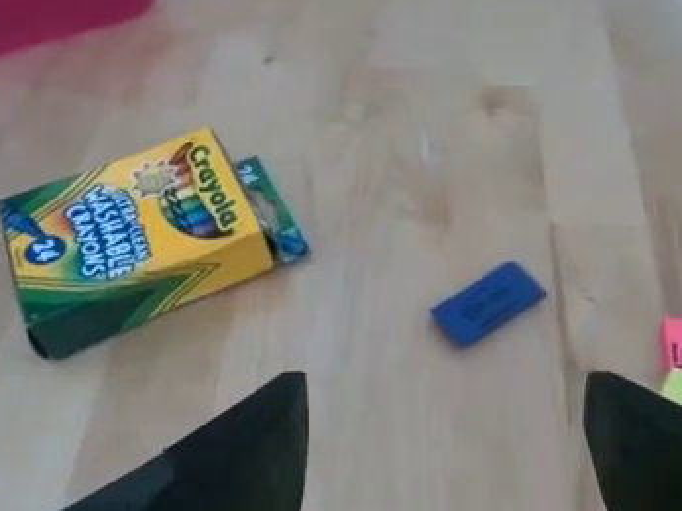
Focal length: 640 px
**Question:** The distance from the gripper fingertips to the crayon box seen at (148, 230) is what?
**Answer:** 19.6 cm in a straight line.

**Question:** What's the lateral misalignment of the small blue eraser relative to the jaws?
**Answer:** 3.5 cm right.

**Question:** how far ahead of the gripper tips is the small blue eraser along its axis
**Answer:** 15.9 cm or so.

